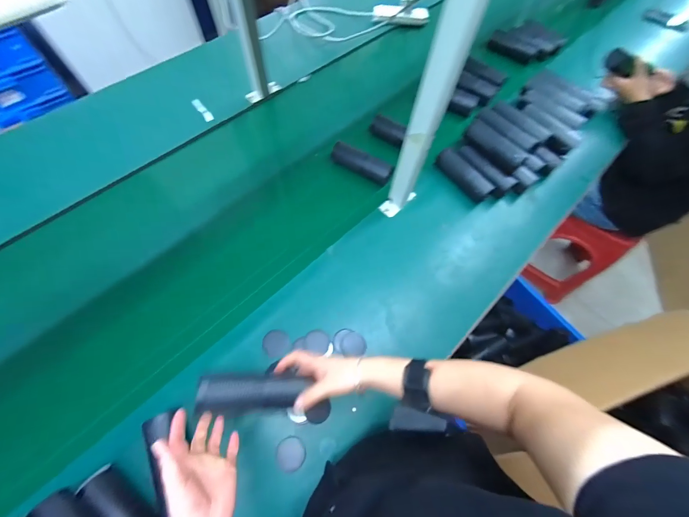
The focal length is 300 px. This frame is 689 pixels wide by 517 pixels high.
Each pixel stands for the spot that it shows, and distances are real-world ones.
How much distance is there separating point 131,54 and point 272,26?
0.90 metres

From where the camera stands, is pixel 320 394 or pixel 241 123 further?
pixel 241 123

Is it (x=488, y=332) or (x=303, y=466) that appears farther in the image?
(x=488, y=332)

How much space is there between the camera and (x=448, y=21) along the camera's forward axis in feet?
1.28

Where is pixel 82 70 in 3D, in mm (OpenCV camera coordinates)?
(-1260, -903, 1423)

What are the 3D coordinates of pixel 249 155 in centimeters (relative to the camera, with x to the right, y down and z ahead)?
(-32.0, -34.5, 99.2)

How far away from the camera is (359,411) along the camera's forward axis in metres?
0.55

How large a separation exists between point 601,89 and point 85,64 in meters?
2.13

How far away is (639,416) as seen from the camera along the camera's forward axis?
2.340 feet

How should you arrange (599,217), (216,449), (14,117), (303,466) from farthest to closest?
(14,117) → (599,217) → (303,466) → (216,449)

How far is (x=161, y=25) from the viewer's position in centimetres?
148.1

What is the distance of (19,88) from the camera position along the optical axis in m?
1.34

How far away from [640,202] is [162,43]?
220.6 centimetres

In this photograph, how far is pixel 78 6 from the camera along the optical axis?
4.015 ft

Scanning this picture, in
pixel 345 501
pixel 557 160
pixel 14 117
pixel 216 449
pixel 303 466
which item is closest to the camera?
pixel 345 501

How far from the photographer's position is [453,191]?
2.551 feet

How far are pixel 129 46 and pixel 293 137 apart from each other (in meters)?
1.16

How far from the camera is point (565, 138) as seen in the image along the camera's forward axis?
746 millimetres

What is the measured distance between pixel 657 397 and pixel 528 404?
29.31 inches

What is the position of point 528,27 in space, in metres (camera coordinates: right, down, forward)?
(0.622, -0.778, 0.998)

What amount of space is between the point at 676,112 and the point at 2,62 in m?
2.47

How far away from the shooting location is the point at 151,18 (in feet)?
4.70

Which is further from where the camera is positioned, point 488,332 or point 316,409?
point 488,332
